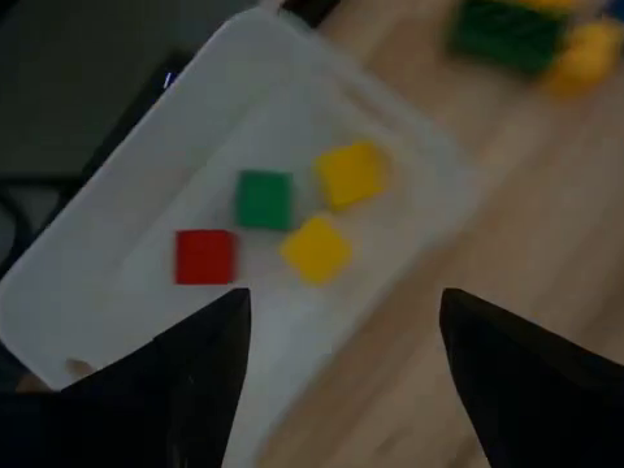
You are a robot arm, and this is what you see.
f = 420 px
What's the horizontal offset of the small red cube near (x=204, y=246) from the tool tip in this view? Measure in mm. Left: 71 millimetres
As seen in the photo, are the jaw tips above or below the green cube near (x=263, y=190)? Below
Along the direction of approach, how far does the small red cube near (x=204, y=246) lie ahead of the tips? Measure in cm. 12.2 centimetres
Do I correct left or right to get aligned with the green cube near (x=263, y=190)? Left
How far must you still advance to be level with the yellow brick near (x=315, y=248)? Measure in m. 0.118 metres
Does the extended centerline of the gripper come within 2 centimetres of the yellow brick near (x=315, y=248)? No
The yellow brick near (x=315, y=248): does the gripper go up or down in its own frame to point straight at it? Down
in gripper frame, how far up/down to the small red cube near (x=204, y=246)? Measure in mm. Down: 29 millimetres
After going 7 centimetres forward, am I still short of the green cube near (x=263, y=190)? Yes
